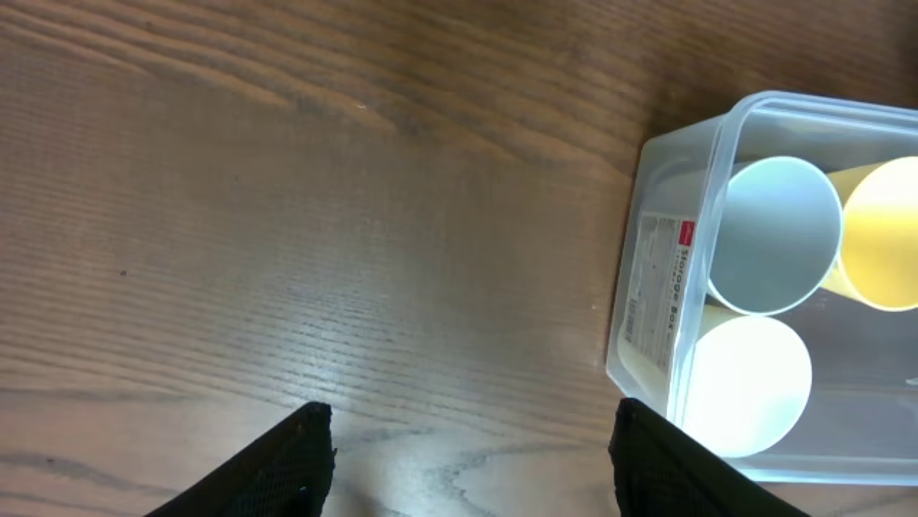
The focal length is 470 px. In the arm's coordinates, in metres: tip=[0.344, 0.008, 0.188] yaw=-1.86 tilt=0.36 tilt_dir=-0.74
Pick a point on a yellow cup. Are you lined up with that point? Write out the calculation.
Yellow cup: pixel (875, 272)
Going straight down, the gripper lands at: (409, 272)
Gap right in the image ≈ 0.238 m
Gap up in the image ≈ 0.010 m
Image right, in the arm's axes = (cos(yaw), sin(yaw)) = (cos(-1.86), sin(-1.86)) = (-0.285, -0.958)
Image up, in the arm's axes = (-sin(yaw), cos(yaw)) = (0.958, -0.285)
Move = gap right × image right + gap up × image up = 0.238 × (-0.285, -0.958) + 0.010 × (0.958, -0.285) = (-0.058, -0.231) m
Goal = tip + move = (0.344, 0.008) + (-0.058, -0.231) = (0.286, -0.223) m
Length of the move = √((-0.058)² + (-0.231)²) = 0.238 m
Lined up (within 0.02 m)? 0.238 ≥ 0.02, so no
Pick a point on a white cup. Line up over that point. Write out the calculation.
White cup: pixel (779, 236)
Going straight down, the gripper lands at: (409, 272)
Gap right in the image ≈ 0.194 m
Gap up in the image ≈ 0.028 m
Image right, in the arm's axes = (cos(yaw), sin(yaw)) = (cos(-1.86), sin(-1.86)) = (-0.285, -0.958)
Image up, in the arm's axes = (-sin(yaw), cos(yaw)) = (0.958, -0.285)
Move = gap right × image right + gap up × image up = 0.194 × (-0.285, -0.958) + 0.028 × (0.958, -0.285) = (-0.028, -0.194) m
Goal = tip + move = (0.344, 0.008) + (-0.028, -0.194) = (0.316, -0.186) m
Length of the move = √((-0.028)² + (-0.194)²) = 0.196 m
Lined up to begin with (within 0.02 m)? 0.196 ≥ 0.02, so no
